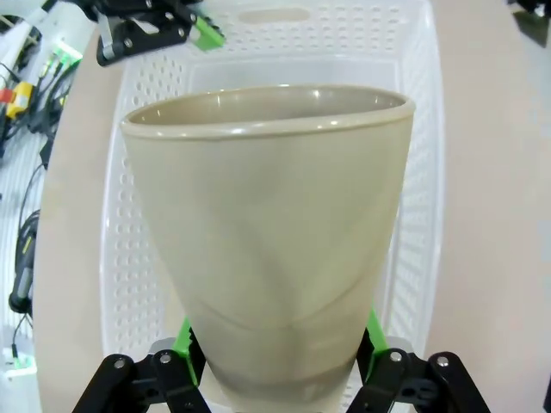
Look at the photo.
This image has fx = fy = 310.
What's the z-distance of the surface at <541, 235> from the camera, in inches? 7.9 inches
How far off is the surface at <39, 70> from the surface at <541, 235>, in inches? 40.4 inches
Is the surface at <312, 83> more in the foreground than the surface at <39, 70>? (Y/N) Y
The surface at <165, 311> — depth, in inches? 10.4 inches
